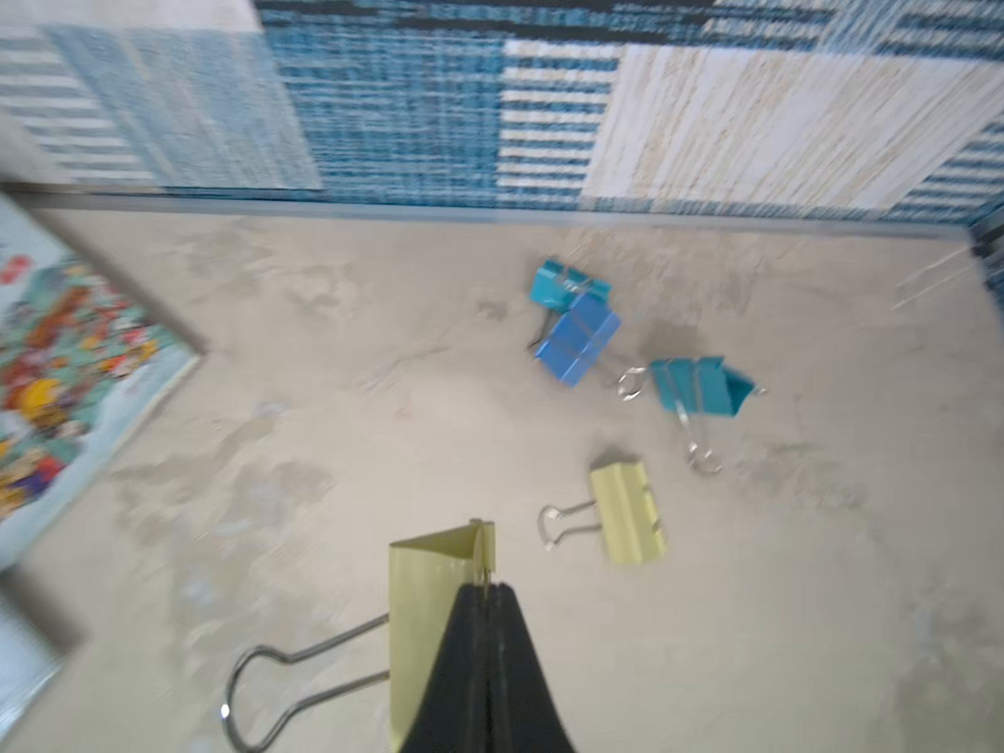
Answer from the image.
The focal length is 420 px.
**Check whether the width of the blue clip at 578,338 is under 6 cm. Yes or no?**
yes

**What's the as-the-crow-flies distance from the blue clip at 578,338 to the yellow binder clip at 632,531 in centimeters?**
approximately 11.4 cm

**For this image, determine the depth of the yellow binder clip at 632,531. (in centimeters)**
approximately 25.2 cm

